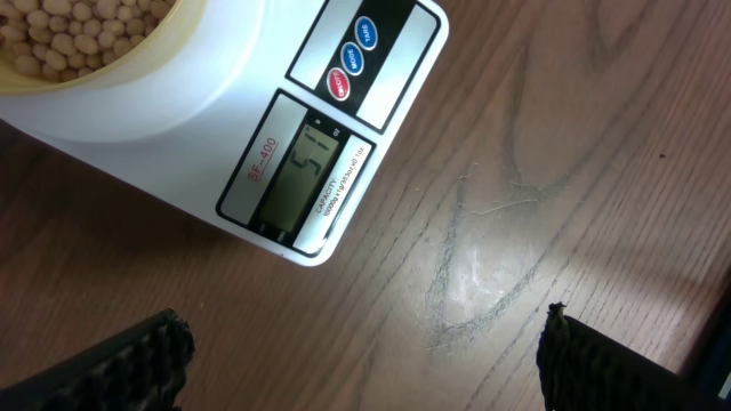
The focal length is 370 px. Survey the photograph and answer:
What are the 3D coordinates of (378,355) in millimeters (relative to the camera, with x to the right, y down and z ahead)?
(6, 88, 219)

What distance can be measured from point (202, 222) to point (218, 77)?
80 millimetres

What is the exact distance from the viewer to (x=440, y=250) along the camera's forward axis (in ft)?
0.716

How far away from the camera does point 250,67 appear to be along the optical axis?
173 mm

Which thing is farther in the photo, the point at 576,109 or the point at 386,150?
the point at 576,109

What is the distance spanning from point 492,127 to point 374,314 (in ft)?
0.425

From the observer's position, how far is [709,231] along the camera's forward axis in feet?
0.787

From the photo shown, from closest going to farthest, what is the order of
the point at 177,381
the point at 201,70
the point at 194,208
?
the point at 177,381 < the point at 201,70 < the point at 194,208

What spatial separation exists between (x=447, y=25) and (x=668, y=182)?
0.175m

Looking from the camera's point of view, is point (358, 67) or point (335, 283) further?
point (335, 283)

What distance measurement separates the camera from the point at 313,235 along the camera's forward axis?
0.191m

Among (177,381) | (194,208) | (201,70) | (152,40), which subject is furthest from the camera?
(194,208)

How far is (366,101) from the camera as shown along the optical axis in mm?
188

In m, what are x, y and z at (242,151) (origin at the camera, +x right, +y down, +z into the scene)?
(-0.060, -0.026, 0.178)

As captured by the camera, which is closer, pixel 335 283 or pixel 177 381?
pixel 177 381

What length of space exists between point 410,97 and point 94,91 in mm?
136

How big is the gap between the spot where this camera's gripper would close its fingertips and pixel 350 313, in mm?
123

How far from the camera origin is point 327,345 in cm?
21.4

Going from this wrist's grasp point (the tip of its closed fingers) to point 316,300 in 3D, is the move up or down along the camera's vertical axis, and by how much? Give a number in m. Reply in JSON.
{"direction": "down", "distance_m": 0.020}

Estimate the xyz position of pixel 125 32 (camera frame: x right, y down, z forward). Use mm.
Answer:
(-94, -67, 142)

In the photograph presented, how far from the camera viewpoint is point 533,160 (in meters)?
0.221

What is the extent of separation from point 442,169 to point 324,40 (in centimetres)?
9.4

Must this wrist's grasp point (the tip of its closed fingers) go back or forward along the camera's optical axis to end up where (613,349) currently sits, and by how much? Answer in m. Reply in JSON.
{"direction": "back", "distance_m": 0.021}

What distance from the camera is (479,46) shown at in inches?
8.32

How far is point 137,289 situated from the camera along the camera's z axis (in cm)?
19.8

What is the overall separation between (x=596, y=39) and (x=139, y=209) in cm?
27.9

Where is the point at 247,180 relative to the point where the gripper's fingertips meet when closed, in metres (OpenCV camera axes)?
(-0.058, -0.046, 0.085)
